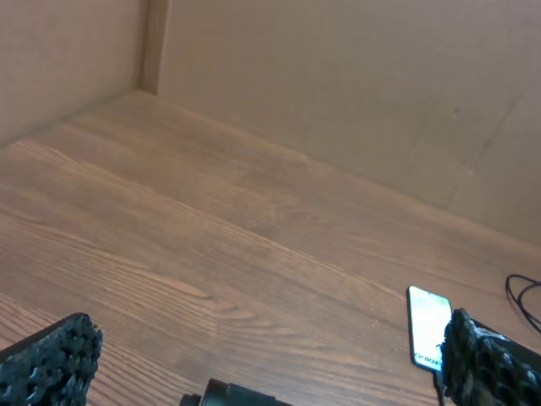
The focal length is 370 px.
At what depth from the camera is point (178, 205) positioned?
65.2cm

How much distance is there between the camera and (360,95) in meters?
0.846

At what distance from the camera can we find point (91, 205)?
0.594 meters

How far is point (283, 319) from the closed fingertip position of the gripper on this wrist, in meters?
0.441

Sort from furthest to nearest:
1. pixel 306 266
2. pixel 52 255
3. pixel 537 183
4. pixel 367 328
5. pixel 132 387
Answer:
1. pixel 537 183
2. pixel 306 266
3. pixel 367 328
4. pixel 52 255
5. pixel 132 387

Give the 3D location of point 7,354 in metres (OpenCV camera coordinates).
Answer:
(-0.050, 0.029, 0.070)

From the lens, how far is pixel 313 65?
844 millimetres

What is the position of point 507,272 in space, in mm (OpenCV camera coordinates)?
(506, 148, 768)

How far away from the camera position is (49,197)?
0.582 metres

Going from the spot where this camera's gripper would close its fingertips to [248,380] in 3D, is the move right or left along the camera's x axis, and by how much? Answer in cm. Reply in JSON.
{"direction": "left", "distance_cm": 2.6}

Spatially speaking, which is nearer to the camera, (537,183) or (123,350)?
(123,350)

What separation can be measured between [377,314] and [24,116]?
729 mm

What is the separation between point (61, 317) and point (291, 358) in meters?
0.285

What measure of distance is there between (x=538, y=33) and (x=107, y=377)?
92.3 cm

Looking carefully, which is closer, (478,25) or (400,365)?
(400,365)

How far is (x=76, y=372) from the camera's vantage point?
8.7 cm

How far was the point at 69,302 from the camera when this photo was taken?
450 mm

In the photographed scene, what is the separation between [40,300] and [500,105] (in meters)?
0.907

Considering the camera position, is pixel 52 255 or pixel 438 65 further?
pixel 438 65

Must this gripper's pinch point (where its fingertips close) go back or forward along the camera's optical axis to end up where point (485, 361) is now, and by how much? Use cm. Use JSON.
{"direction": "back", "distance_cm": 1.8}

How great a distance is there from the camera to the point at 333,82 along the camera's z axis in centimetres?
85.0

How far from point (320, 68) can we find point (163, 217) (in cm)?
49.9

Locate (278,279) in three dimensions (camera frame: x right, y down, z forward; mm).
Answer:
(13, 119, 576)

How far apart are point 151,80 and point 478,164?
0.847 metres

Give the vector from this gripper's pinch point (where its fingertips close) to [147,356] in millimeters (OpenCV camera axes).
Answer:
(-143, 144, 328)

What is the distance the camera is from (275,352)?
1.548 ft

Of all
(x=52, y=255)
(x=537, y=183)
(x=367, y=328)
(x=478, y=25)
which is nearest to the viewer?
(x=52, y=255)
